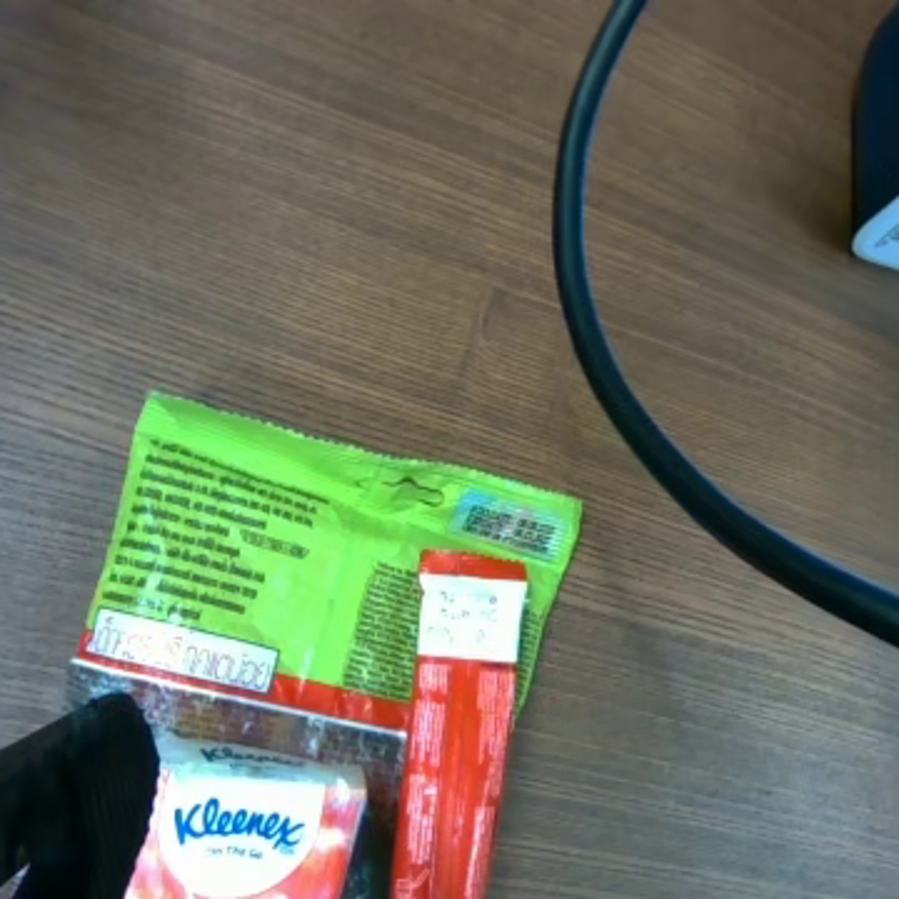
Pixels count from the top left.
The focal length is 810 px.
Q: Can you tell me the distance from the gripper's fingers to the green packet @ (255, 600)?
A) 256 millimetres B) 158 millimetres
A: B
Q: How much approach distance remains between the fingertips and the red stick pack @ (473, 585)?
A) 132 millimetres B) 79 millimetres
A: A
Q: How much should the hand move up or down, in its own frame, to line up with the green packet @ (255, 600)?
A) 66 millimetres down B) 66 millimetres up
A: A
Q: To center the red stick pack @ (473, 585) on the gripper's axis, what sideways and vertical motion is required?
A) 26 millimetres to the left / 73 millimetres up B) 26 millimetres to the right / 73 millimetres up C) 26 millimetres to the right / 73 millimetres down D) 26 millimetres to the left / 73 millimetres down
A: D
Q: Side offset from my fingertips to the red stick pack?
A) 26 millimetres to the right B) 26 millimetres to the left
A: B
